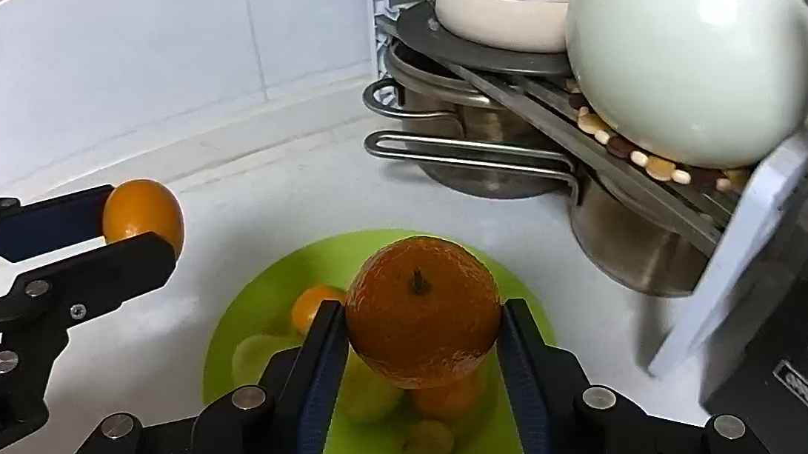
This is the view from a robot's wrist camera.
**Question:** Looking at the brown fruit located at (421, 305), how wide is it (m)?
**Answer:** 0.038 metres.

**Question:** Which is at a greater distance from the camera, the brown fruit located at (421, 305) or the green fruit located at (249, 362)?
**Answer:** The green fruit.

**Question:** Using depth, how far is the brown fruit located at (421, 305) from the green fruit located at (249, 362) (m)?
**Answer:** 0.174 metres.

